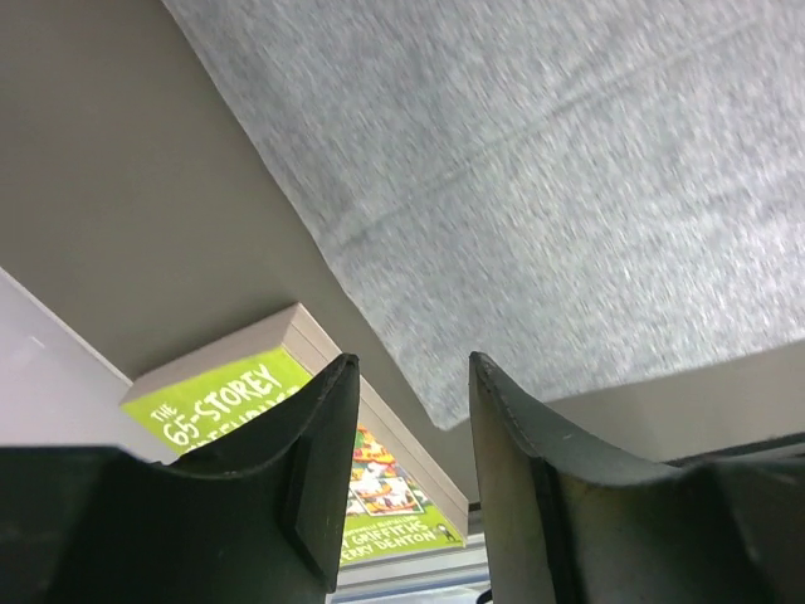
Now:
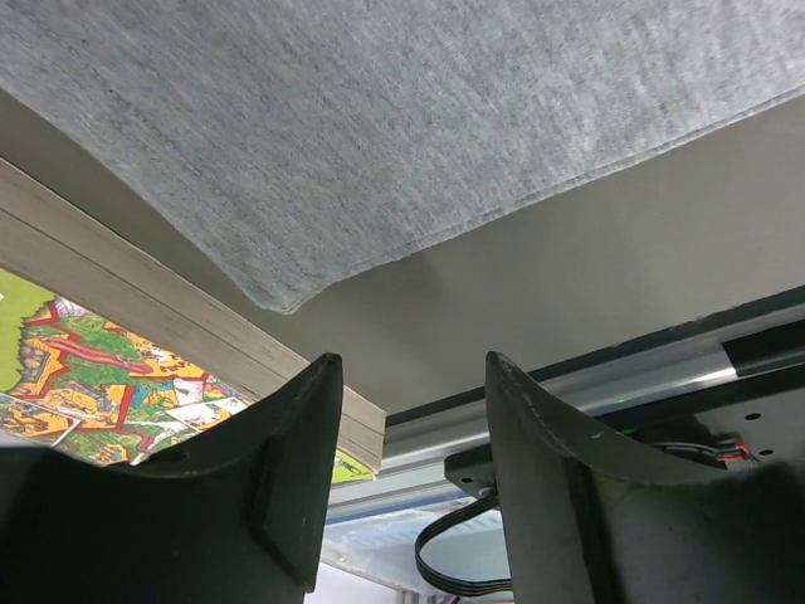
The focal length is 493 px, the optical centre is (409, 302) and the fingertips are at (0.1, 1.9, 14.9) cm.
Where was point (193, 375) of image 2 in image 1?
[385, 461]
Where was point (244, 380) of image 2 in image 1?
[408, 467]
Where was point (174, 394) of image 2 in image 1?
[362, 472]
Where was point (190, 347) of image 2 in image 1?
[388, 444]
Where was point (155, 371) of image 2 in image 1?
[363, 456]
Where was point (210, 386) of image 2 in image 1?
[391, 469]
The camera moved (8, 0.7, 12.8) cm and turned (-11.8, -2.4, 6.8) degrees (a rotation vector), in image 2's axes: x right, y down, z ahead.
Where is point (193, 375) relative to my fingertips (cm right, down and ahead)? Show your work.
In image 1: (385, 461)
Lens distortion: small
With the camera's turn undone = (385, 461) rotated by (11.8, 2.4, -6.8) degrees = (419, 355)
Parallax in x = 419 − 193 = 226 px
Pixels from centre = 419 − 409 = 10 px
Depth = (focal length × move right − pixels from centre × move ahead) ÷ parallax = (493 × 8 − 10 × 12.8) ÷ 226 = (3944 − 128) ÷ 226 = 3816 ÷ 226 = 16.9 cm
Right of the camera = (x − centre x) × depth ÷ focal length = (193 − 409) × 16.9 ÷ 493 = -7.4 cm
Down from the camera = (y − centre y) × depth ÷ focal length = (375 − 302) × 16.9 ÷ 493 = 2.5 cm
Offset = (right, down, depth) − fingertips = (-7.4, 2.5, 16.9) − (0.1, 1.9, 14.9) = (-7.5, 0.6, 2.0) cm
Between the fingers? no
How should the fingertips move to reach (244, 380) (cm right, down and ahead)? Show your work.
In image 1: (408, 467)
Lens distortion: small
With the camera's turn undone = (408, 467) rotated by (11.8, 2.4, -6.8) degrees = (441, 358)
Parallax in x = 441 − 244 = 197 px
Pixels from centre = 441 − 409 = 32 px
Depth = (focal length × move right − pixels from centre × move ahead) ÷ parallax = (493 × 8 − 32 × 12.8) ÷ 197 = (3944 − 409.6) ÷ 197 = 3534.4 ÷ 197 = 17.9 cm
Right of the camera = (x − centre x) × depth ÷ focal length = (244 − 409) × 17.9 ÷ 493 = -6.0 cm
Down from the camera = (y − centre y) × depth ÷ focal length = (380 − 302) × 17.9 ÷ 493 = 2.8 cm
Offset = (right, down, depth) − fingertips = (-6.0, 2.8, 17.9) − (0.1, 1.9, 14.9) = (-6.1, 0.9, 3.0) cm
Between the fingers? no
